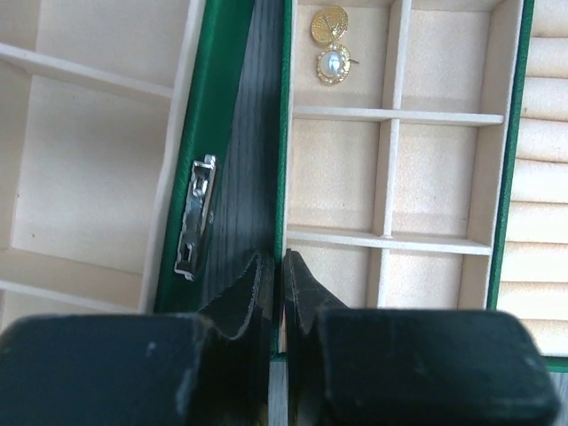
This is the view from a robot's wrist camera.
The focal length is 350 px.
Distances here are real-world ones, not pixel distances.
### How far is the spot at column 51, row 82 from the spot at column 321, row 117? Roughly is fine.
111 millimeters

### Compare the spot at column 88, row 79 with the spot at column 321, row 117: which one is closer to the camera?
The spot at column 88, row 79

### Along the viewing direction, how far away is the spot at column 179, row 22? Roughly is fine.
139 millimeters

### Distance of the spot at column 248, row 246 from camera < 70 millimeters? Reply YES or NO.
NO

